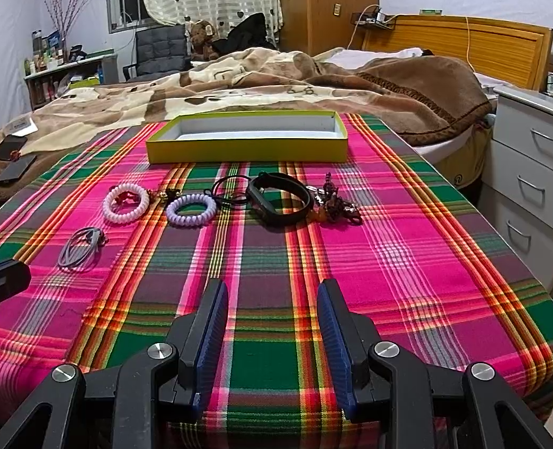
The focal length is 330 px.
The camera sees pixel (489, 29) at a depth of 1.009 m.
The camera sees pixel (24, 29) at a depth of 1.697 m.
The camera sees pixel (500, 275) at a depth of 0.221 m.
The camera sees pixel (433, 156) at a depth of 0.794 m.
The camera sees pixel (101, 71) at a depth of 2.055 m.
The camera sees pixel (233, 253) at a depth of 0.263 m.
